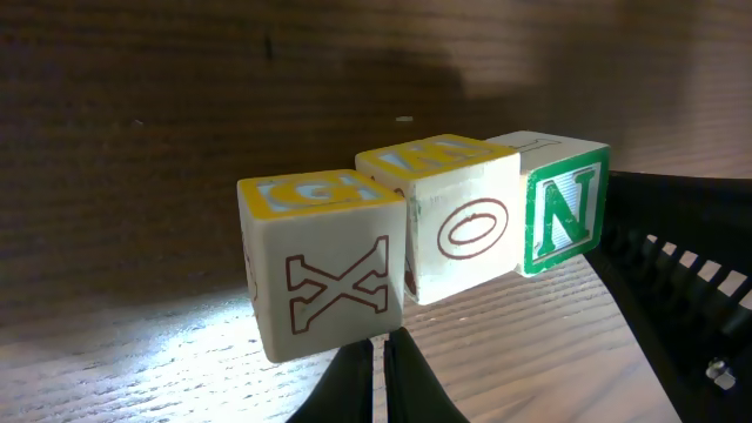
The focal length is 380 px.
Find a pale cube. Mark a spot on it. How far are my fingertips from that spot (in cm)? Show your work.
Where the fingertips would meet: at (374, 347), depth: about 9.5 cm
Pale cube: at (322, 217), depth: about 6.8 cm
Ahead = object depth - fingertip depth = 6.8 - 9.5 = -2.7 cm
Right of the fingertips: about -0.9 cm
Down from the fingertips: about -3.3 cm
Straight-line distance = sqrt(ahead^2 + right^2 + down^2) = sqrt((-2.7)^2 + (-0.9)^2 + (-3.3)^2) = 4.4 cm
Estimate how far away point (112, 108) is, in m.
0.074
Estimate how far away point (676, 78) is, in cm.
14.9
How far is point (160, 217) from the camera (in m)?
0.084
